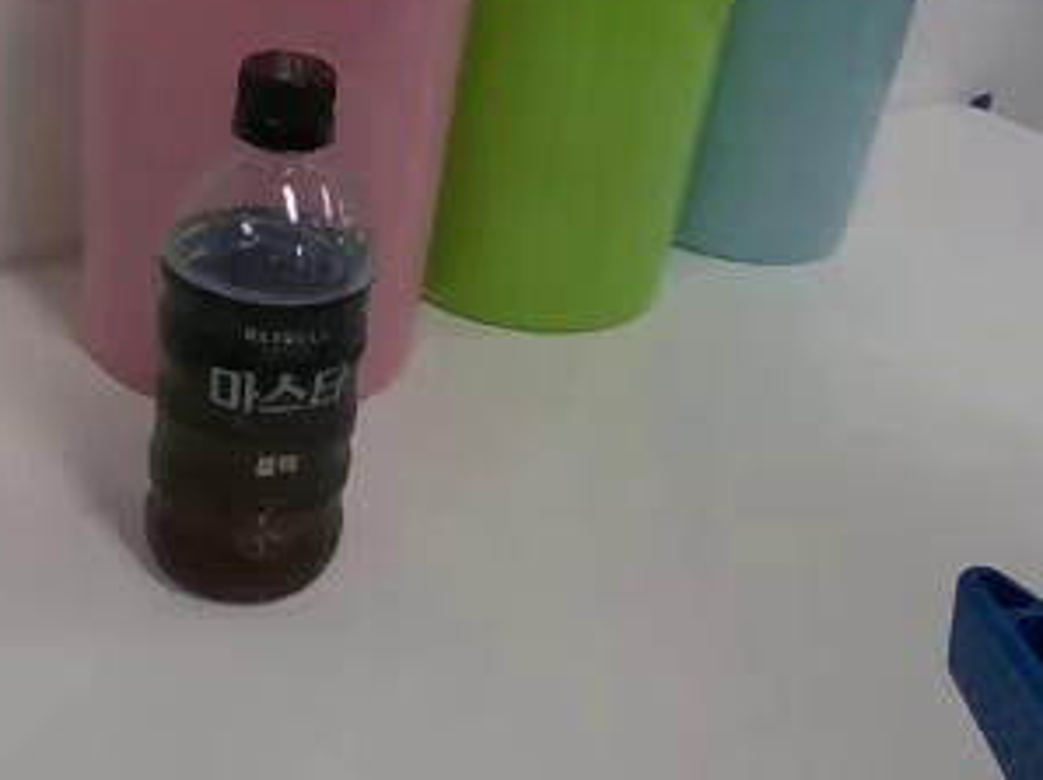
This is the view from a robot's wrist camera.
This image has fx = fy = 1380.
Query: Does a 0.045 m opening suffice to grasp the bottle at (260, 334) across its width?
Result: no
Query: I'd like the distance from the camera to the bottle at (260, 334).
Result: ~0.418 m
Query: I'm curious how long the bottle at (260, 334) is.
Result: ~0.187 m
